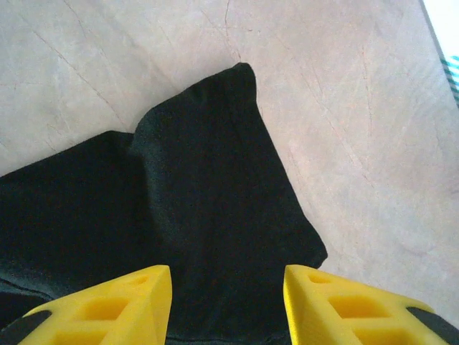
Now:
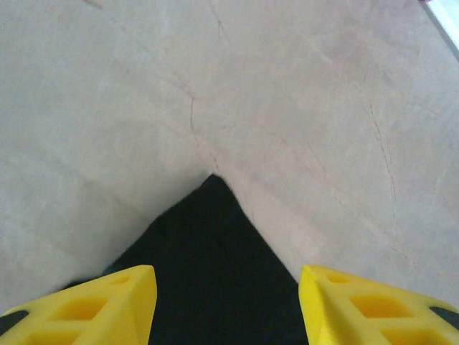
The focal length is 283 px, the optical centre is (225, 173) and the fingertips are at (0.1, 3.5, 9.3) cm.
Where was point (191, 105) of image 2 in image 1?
[227, 2]
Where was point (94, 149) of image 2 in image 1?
[143, 15]
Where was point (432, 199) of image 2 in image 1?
[398, 143]
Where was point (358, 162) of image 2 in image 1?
[348, 93]
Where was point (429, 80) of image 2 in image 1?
[407, 40]
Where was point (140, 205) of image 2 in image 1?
[174, 78]
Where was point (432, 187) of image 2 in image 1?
[398, 132]
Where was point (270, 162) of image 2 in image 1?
[281, 72]
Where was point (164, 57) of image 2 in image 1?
out of view
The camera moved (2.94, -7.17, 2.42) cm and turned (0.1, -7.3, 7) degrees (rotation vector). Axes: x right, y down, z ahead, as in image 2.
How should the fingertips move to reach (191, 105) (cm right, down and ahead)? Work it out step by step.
Same point in image 1: (227, 2)
Lens distortion: small
Without the rotation = (227, 2) rotated by (-0.1, 7.3, -7) degrees = (242, 1)
Disparity in y = 1 - 105 = -104 px
Pixels from centre = 1 - 173 = -172 px
Depth = (focal length * move down - pixels from centre * move ahead) / disparity = (283 * (-7.17) - (-172) * 2.42) / (-104) = (-2029.11 - (-416.24)) / (-104) = -1612.87 / (-104) = 15.5 cm
Right of the camera = (x - centre x) * depth / focal length = (191 - 225) * 15.5 / 283 = -1.9 cm
Down from the camera = (y - centre y) * depth / focal length = (105 - 173) * 15.5 / 283 = -3.7 cm
From the fingertips = (right, down, depth) - fingertips = (-1.9, -3.7, 15.5) - (0.1, 3.5, 9.3) = (-2.0, -7.2, 6.2) cm
Between the fingers? no
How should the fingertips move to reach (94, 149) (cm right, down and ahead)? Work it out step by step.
Same point in image 1: (143, 15)
Lens distortion: small
Without the rotation = (143, 15) rotated by (-0.1, 7.3, -7) degrees = (163, 29)
Disparity in y = 29 - 149 = -120 px
Pixels from centre = 29 - 173 = -144 px
Depth = (focal length * move down - pixels from centre * move ahead) / disparity = (283 * (-7.17) - (-144) * 2.42) / (-120) = (-2029.11 - (-348.48)) / (-120) = -1680.63 / (-120) = 14.0 cm
Right of the camera = (x - centre x) * depth / focal length = (94 - 225) * 14.0 / 283 = -6.5 cm
Down from the camera = (y - centre y) * depth / focal length = (149 - 173) * 14.0 / 283 = -1.2 cm
From the fingertips = (right, down, depth) - fingertips = (-6.5, -1.2, 14.0) - (0.1, 3.5, 9.3) = (-6.6, -4.7, 4.7) cm
Between the fingers? no
